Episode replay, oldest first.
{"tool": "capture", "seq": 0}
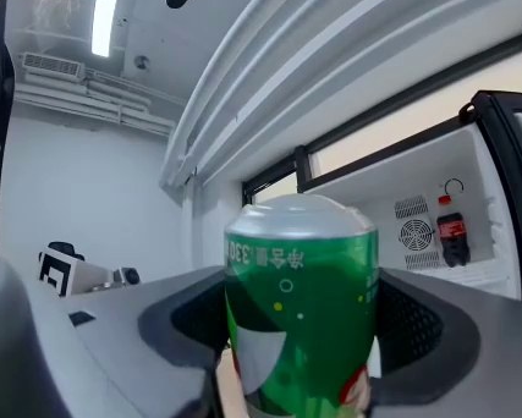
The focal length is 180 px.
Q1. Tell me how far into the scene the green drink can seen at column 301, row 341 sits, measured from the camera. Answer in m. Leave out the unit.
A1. 0.070

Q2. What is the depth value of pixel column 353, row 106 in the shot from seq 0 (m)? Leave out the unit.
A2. 0.859

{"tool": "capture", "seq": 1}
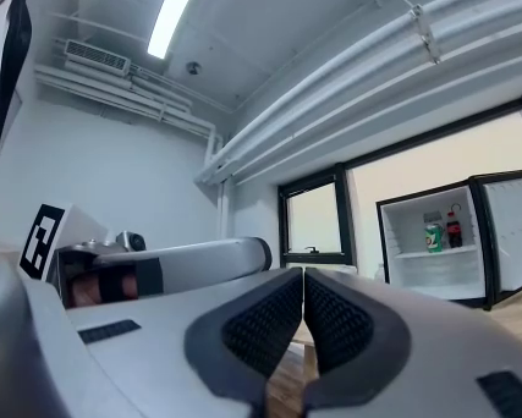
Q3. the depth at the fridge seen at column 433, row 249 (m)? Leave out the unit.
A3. 0.535

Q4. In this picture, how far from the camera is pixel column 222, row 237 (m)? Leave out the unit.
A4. 2.526

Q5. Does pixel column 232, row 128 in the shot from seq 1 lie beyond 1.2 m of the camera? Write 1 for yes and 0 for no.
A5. 1

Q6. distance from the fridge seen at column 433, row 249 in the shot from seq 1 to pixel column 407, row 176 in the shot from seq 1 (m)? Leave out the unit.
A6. 0.857

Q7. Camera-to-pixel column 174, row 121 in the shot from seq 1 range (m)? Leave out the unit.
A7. 2.465

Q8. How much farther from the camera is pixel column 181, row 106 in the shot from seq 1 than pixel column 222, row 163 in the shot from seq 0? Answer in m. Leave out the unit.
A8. 0.394

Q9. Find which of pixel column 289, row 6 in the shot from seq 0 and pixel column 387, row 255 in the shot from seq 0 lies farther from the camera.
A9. pixel column 289, row 6 in the shot from seq 0

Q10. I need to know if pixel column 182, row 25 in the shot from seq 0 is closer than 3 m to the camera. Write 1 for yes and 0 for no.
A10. 1

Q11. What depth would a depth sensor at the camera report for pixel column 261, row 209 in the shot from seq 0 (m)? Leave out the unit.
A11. 0.085

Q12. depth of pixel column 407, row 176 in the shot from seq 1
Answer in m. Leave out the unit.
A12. 1.123

